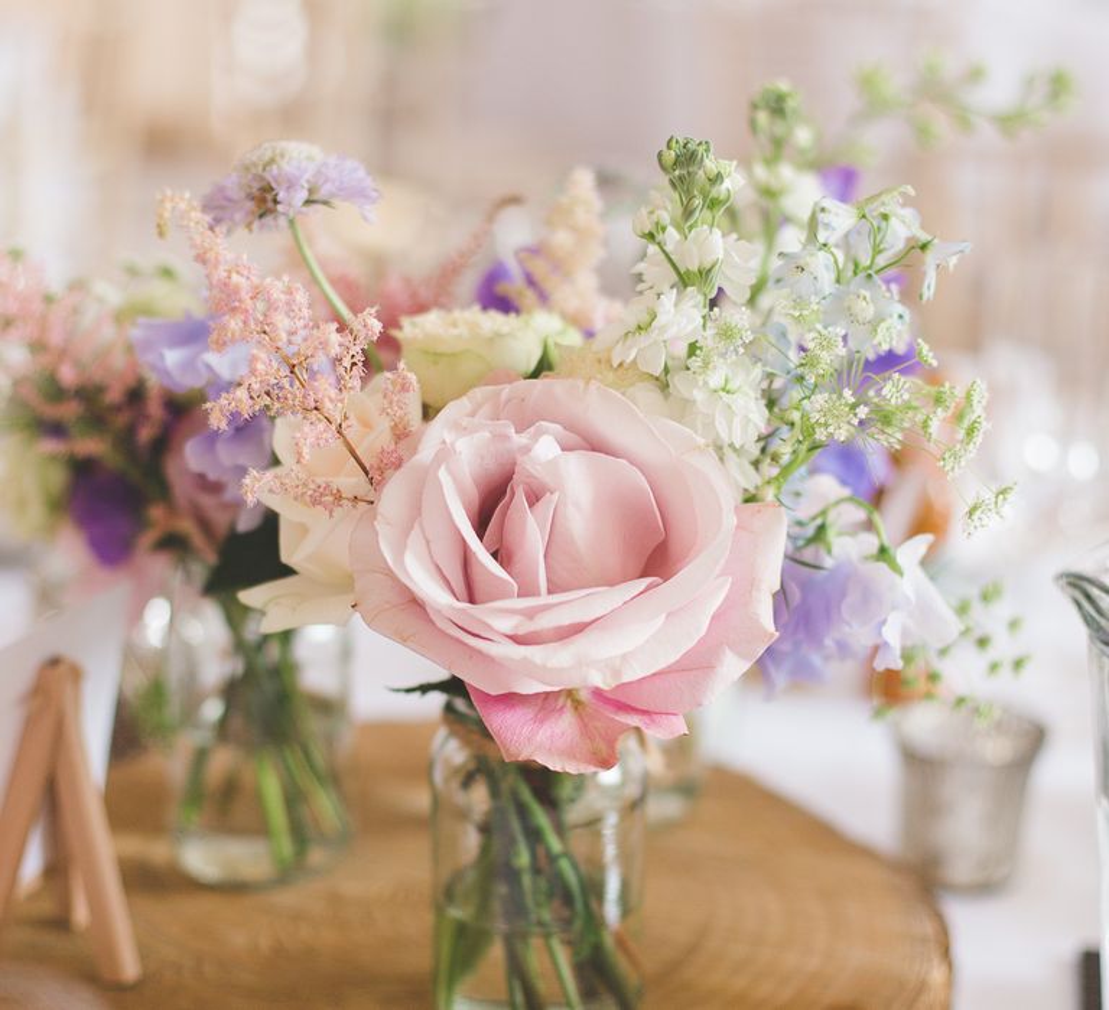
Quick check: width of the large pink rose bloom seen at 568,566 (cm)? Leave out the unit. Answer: 9.8
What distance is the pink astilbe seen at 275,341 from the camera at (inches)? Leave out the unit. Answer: 19.0
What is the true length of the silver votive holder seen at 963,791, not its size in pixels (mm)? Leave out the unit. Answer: 68
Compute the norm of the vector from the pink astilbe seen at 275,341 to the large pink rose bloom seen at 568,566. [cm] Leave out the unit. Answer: 8.9
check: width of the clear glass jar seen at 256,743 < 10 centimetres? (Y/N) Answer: Y
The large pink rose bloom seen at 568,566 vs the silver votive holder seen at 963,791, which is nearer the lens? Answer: large pink rose bloom
